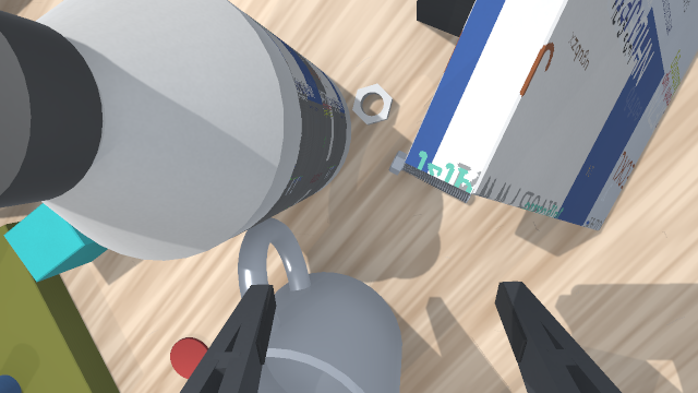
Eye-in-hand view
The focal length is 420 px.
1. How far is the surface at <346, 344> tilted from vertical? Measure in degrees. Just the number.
0
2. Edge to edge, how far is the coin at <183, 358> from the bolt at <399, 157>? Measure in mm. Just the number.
136
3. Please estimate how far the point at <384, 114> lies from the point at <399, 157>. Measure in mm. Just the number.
21
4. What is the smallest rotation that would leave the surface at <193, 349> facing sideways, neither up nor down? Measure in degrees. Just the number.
90
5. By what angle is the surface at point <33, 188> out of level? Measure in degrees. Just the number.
90
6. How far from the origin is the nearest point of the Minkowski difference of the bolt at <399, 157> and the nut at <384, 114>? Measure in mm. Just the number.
15
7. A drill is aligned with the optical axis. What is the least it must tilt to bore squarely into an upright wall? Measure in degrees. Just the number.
78
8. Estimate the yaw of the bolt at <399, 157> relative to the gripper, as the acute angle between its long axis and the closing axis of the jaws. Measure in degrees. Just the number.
27
